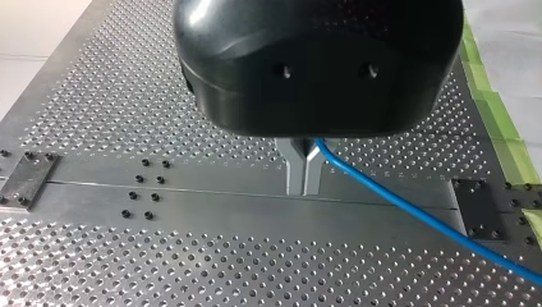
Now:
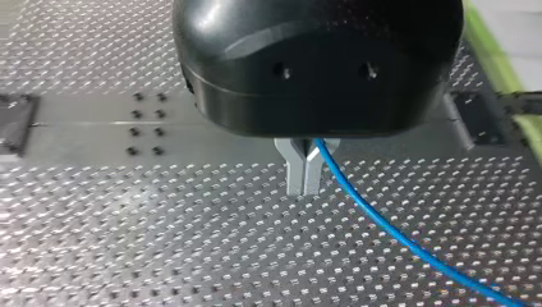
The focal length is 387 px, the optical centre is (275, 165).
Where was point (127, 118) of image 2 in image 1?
[131, 181]
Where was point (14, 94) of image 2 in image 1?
[40, 152]
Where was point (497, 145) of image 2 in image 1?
[498, 241]
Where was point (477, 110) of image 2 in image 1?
[480, 200]
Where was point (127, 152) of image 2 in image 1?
[122, 214]
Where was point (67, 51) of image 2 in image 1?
[94, 116]
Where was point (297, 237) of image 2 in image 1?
out of view
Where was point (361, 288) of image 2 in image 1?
out of view
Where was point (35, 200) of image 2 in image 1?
[30, 252]
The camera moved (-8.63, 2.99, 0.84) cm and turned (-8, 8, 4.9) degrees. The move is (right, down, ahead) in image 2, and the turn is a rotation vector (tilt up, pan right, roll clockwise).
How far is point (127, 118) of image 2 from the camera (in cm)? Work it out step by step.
In image 1: (131, 181)
Lens distortion: small
Without the rotation = (131, 181) rotated by (8, -8, -4.9) degrees = (65, 142)
Disparity in x = 65 - 127 = -62 px
Pixels from centre = 65 - 275 = -210 px
Depth = (focal length * move right - pixels from centre * move ahead) / disparity = (387 * (-8.63) - (-210) * 0.84) / (-62) = (-3339.81 - (-176.4)) / (-62) = -3163.41 / (-62) = 51.0 cm
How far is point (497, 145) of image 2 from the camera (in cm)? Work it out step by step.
In image 1: (498, 241)
Lens distortion: small
Without the rotation = (498, 241) rotated by (8, -8, -4.9) degrees = (431, 167)
Disparity in x = 431 - 497 = -66 px
Pixels from centre = 431 - 275 = 156 px
Depth = (focal length * move right - pixels from centre * move ahead) / disparity = (387 * (-8.63) - 156 * 0.84) / (-66) = (-3339.81 - 131.04) / (-66) = -3470.85 / (-66) = 52.6 cm
